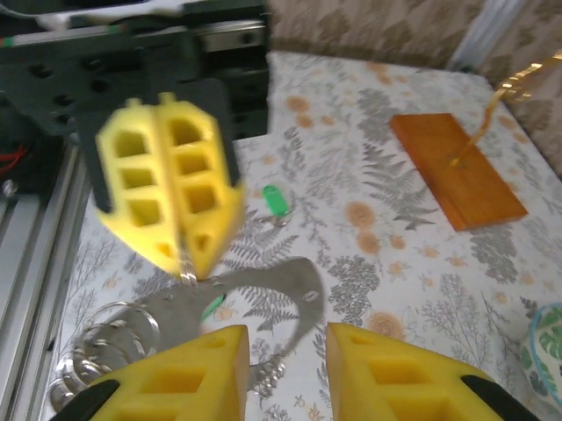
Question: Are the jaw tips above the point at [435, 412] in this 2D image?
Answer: Yep.

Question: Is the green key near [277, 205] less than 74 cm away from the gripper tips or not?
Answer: Yep.

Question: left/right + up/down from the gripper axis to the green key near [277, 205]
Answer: Left 0.6 cm and down 10.0 cm.

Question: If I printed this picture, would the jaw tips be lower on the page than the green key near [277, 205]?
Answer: Yep.

